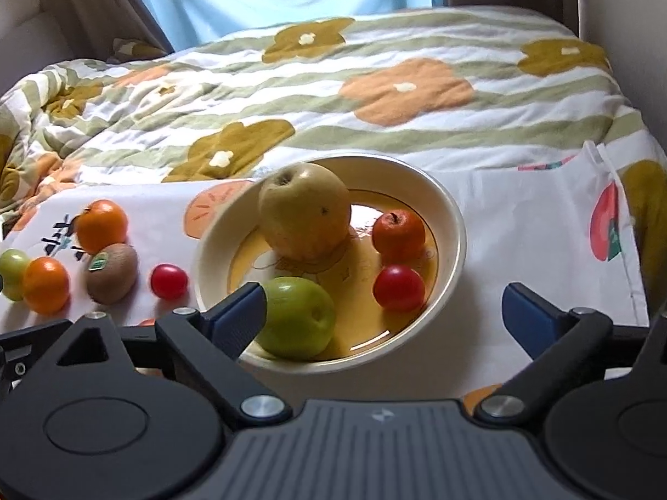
Q: After the red tomato @ 399,288 and the green apple trade places, the green apple ends up on which side of where it started in the image, left or right?
A: right
Q: If the wrist camera were rolled a half turn about its viewing axis before the shot, which side of the kiwi would the red tomato @ 399,288 appear on, right or left?
A: left
Q: Sorting the image centre and the kiwi by x descending, which comes first, the centre or the object?
A: the centre
Q: In a left-to-right scan of the image, is the cream bowl @ 452,205 met after or before the midpoint?
A: after
Q: Suppose you stand behind the camera facing the same way. Which shoulder, right or left, is the cream bowl @ 452,205 farther from?
A: left
Q: If this photo were rotated 180 degrees, which would then sit nearer the top edge, the yellow pear or the red tomato @ 399,288?
A: the red tomato
